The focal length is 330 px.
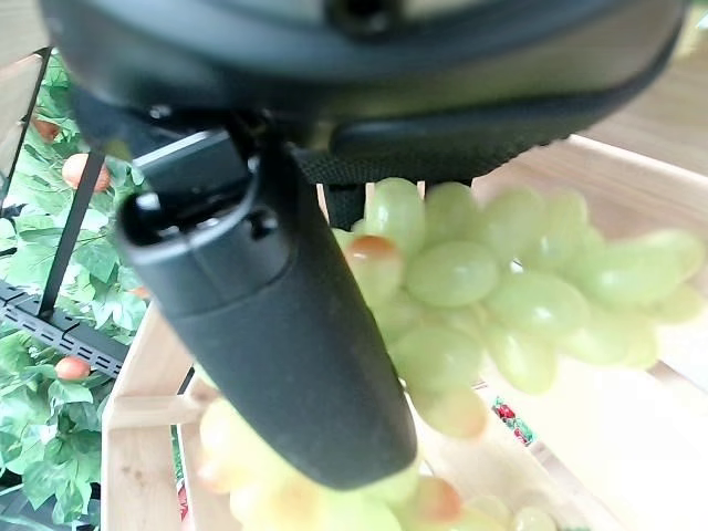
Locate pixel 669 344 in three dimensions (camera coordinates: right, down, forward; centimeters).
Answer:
(13.8, 3.0, 14.4)

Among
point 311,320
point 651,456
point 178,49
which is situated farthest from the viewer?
point 651,456

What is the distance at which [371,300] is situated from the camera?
0.10 meters

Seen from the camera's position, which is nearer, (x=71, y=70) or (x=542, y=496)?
(x=71, y=70)

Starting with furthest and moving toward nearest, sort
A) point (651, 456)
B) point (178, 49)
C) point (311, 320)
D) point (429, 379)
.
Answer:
point (651, 456), point (429, 379), point (311, 320), point (178, 49)

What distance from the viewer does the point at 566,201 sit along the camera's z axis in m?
0.11

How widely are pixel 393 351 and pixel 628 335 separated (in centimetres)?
7.5

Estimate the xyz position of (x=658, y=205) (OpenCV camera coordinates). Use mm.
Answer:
(117, -27, 127)

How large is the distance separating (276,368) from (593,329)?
98mm

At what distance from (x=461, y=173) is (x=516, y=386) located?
0.238 ft

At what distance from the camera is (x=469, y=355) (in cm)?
10.2

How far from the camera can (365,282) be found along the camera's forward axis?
98 mm

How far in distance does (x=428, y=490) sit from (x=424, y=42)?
11.9 cm

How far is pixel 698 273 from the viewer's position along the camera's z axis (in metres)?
0.11

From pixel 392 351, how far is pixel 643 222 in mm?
117

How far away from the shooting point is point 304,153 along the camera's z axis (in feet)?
0.22

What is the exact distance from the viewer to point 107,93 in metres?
0.05

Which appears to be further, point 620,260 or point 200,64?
point 620,260

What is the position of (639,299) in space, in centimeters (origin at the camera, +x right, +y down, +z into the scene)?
(9.0, 0.8, 10.4)

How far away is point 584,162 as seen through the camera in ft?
0.48

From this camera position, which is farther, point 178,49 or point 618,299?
point 618,299

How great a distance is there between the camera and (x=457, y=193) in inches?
4.06
